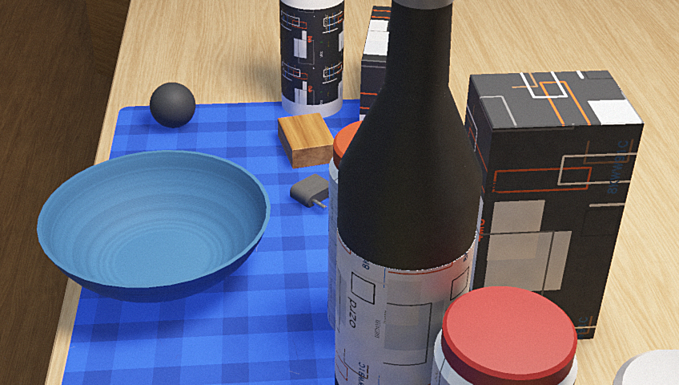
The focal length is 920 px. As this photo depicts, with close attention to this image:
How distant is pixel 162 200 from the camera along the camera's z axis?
0.751 metres

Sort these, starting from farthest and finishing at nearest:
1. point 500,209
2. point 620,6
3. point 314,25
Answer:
point 620,6 > point 314,25 > point 500,209

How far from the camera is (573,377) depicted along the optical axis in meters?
0.469

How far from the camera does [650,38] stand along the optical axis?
1049 mm

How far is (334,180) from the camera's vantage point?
575 millimetres

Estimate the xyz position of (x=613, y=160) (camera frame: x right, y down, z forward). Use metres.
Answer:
(0.167, -0.019, 0.562)

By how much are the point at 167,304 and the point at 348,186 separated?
25.6 centimetres

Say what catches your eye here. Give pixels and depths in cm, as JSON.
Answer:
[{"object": "bowl", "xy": [154, 224], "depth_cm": 74.3}, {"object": "box", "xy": [551, 184], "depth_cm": 56.8}]

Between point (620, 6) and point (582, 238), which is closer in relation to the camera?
point (582, 238)

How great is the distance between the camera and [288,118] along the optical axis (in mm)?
852

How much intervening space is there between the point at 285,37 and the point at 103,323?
0.331 meters

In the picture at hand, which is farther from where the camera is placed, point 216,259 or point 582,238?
point 216,259

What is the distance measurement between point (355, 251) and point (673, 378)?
0.175m

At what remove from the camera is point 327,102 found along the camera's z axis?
88.6cm

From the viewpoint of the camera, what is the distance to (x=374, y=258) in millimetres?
478

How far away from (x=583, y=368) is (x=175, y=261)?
0.309 m

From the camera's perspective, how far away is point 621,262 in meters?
0.720

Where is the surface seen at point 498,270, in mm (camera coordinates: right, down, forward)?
(104, 51, 605)
